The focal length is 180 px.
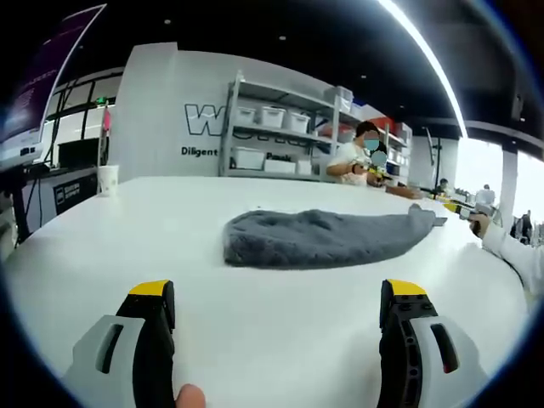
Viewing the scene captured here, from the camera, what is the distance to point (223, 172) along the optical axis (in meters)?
2.060

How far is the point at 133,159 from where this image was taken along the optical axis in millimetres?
1894

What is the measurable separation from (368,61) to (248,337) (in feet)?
10.717

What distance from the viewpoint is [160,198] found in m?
0.401

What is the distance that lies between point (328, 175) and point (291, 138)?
4.719 ft

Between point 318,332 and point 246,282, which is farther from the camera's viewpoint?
point 246,282

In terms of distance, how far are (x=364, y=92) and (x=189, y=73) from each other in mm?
3343

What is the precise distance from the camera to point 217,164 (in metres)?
2.506

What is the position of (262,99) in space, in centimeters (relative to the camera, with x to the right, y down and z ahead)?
(-20.8, -160.7, 247.6)

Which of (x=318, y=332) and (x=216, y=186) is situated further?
(x=216, y=186)

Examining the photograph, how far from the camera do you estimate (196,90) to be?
2.064m

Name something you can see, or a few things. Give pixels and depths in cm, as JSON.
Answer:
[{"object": "smooth white bench", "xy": [272, 340], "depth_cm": 9.3}]

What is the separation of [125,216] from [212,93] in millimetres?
2611

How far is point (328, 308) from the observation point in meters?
0.127

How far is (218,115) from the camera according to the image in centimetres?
231.2

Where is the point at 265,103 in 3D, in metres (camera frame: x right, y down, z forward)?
(-0.156, -1.565, 2.519)

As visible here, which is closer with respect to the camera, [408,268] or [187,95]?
[408,268]

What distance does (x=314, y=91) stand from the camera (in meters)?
2.845
